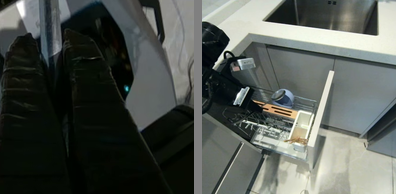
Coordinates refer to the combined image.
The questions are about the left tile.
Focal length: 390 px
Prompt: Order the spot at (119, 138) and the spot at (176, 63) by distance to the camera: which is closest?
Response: the spot at (119, 138)

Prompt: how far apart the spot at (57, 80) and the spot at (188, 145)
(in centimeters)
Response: 45.5 centimeters

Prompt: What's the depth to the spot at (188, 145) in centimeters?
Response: 54.6 centimeters

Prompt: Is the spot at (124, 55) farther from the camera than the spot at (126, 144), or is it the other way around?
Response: the spot at (124, 55)

